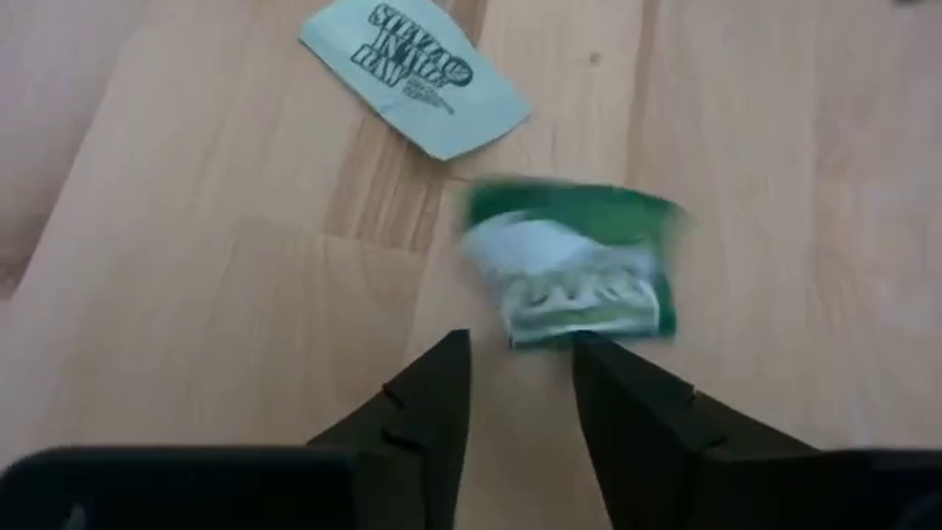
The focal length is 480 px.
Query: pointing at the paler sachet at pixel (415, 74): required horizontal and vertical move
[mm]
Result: left by 26 mm; up by 59 mm
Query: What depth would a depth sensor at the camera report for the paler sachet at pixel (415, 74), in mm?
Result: 127 mm
